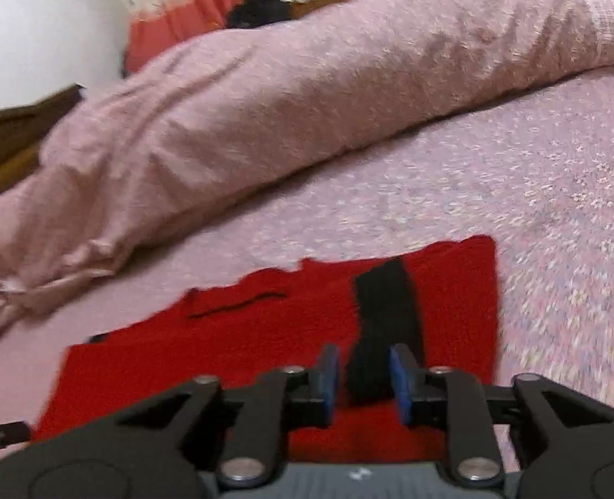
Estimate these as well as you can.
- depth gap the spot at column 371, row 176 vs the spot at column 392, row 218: 8 centimetres
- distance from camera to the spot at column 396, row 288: 26 centimetres
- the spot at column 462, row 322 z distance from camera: 21 centimetres
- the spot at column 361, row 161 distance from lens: 50 centimetres
